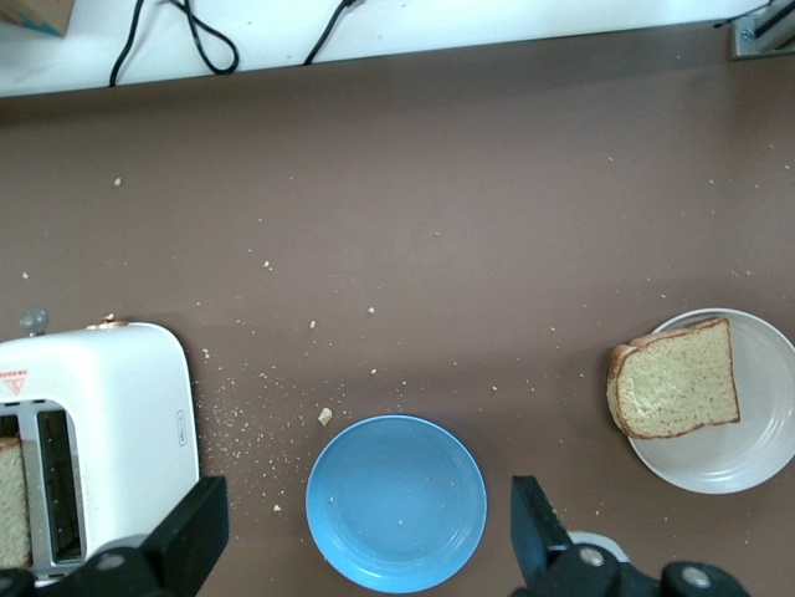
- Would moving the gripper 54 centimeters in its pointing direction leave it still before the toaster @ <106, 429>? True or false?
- False
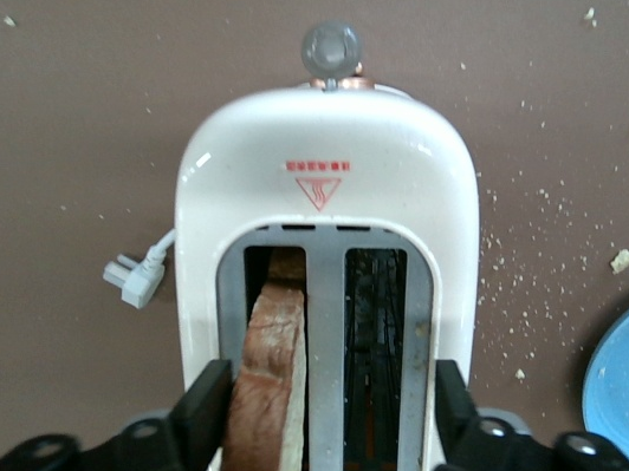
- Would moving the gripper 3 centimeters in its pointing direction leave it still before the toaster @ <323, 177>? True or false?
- False
